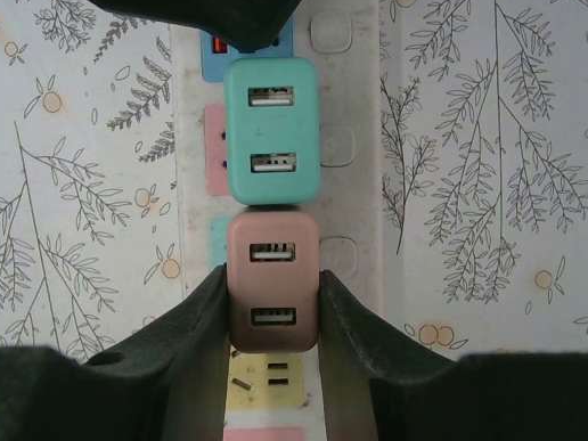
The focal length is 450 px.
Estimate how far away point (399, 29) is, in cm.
19.4
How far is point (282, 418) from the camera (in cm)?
17.6
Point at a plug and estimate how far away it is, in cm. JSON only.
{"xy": [271, 94], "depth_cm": 12.3}
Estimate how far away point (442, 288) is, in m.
0.204
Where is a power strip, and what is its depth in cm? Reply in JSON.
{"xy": [337, 17], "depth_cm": 16.4}
